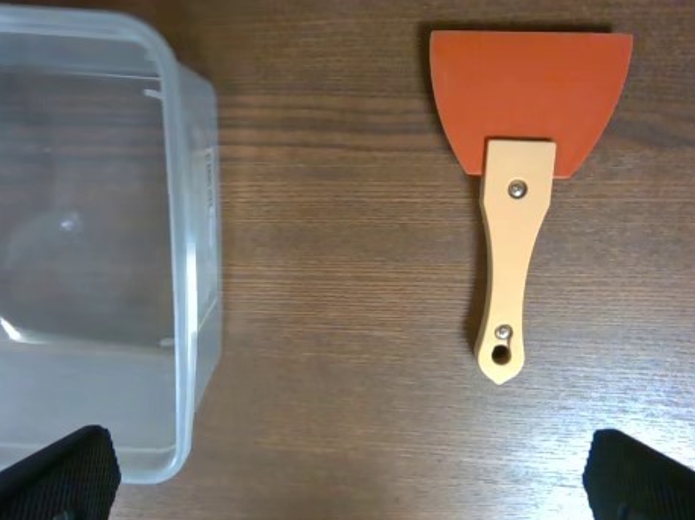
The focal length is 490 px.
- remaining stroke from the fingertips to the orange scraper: 19 cm
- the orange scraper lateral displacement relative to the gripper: 9 cm right
